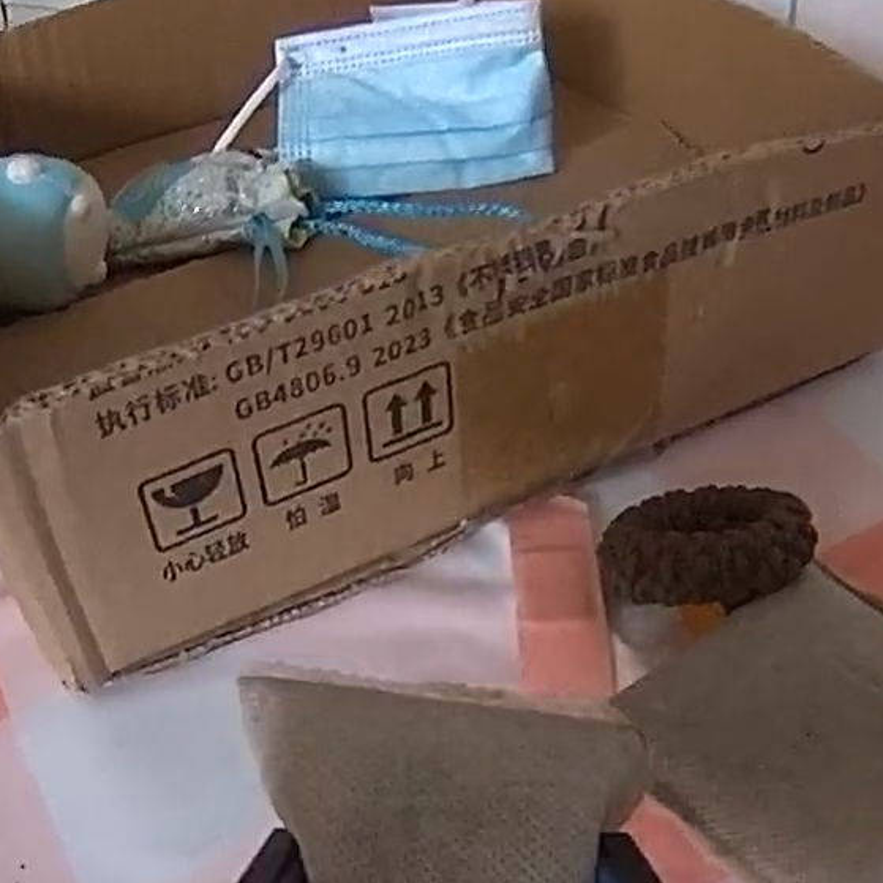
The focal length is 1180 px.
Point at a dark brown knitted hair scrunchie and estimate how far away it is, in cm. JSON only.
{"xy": [725, 548], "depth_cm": 24.7}
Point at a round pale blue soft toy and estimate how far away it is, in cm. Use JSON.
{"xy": [24, 228], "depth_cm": 30.0}
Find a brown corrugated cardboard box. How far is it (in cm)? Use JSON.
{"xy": [182, 455], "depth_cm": 22.0}
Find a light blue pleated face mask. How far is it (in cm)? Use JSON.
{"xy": [419, 98], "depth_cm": 35.2}
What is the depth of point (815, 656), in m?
0.235
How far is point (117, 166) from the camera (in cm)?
40.6
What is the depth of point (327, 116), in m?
0.350
